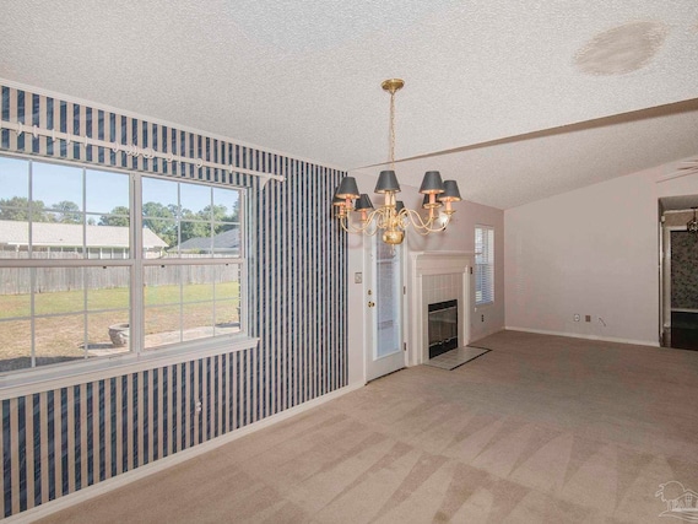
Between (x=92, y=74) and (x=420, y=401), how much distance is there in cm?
374

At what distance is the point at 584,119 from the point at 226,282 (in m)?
3.17

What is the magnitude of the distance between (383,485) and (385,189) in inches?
74.8

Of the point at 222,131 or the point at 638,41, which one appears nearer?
the point at 638,41

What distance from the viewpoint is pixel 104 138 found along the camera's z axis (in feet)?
7.49

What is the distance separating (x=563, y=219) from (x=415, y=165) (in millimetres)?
4120

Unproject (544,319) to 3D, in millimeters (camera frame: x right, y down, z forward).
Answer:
(3803, 1128, 7140)

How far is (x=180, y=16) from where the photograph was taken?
4.93 feet

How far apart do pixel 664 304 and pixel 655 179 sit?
119 inches

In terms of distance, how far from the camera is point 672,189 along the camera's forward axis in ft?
19.5

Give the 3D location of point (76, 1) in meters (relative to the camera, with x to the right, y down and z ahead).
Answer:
(-1.09, -1.04, 1.37)

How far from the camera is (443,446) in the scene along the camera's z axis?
9.31 ft

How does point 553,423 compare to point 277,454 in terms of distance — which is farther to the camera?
point 553,423

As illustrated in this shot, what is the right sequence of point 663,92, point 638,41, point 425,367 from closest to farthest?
point 638,41, point 663,92, point 425,367

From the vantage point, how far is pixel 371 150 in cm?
337

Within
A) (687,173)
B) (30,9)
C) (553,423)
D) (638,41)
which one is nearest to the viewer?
(30,9)

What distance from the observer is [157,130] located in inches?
99.3

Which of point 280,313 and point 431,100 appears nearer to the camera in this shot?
point 431,100

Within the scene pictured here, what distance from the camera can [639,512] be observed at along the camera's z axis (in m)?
2.14

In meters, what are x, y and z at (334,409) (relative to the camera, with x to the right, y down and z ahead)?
(-0.15, 1.46, 3.52)

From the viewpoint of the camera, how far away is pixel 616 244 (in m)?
6.40

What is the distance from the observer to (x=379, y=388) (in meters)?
4.10

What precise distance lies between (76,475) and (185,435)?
0.68m
